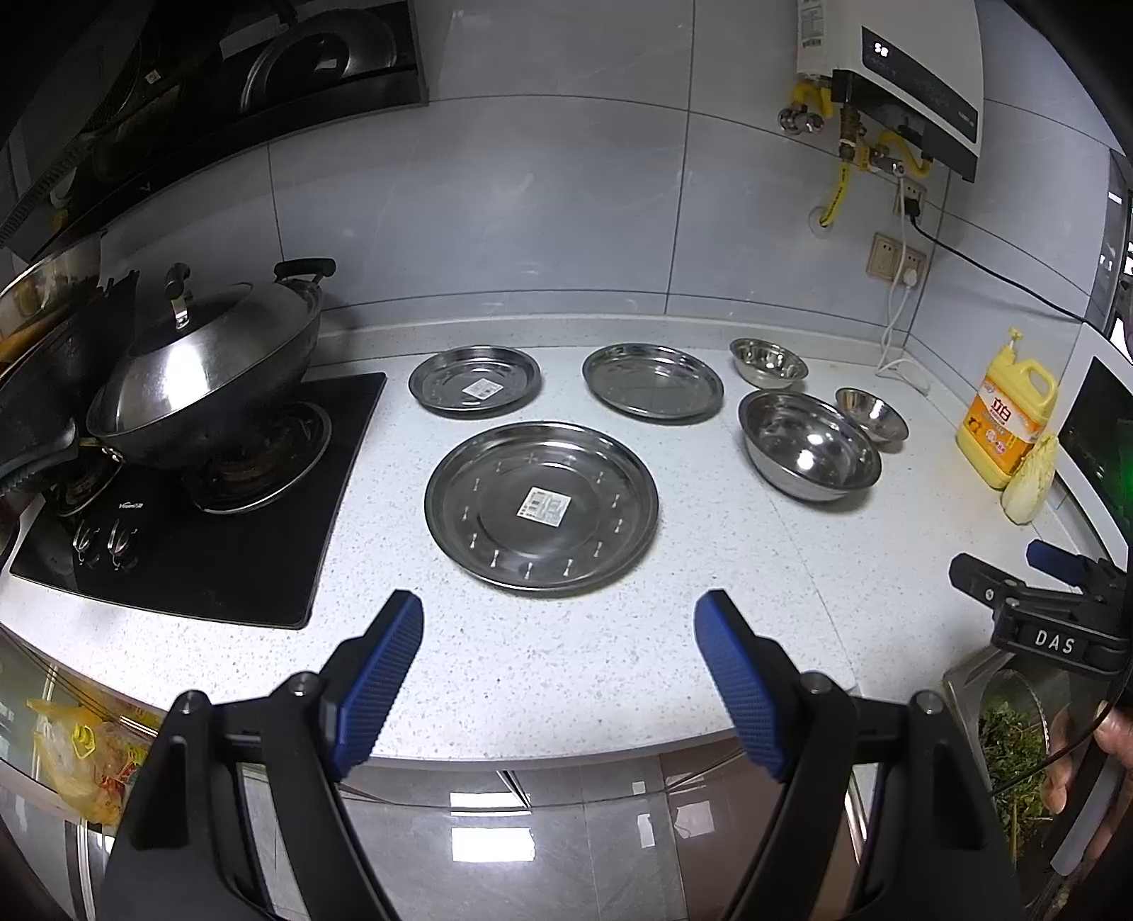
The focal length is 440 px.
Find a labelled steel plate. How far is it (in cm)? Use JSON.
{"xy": [537, 506], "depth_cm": 39.2}
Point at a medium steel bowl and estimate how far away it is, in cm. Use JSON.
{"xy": [804, 445], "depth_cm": 46.9}
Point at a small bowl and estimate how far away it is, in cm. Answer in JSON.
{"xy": [765, 365], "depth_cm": 59.9}
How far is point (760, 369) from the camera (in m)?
0.558
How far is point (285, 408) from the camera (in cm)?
46.8
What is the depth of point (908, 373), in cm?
66.5
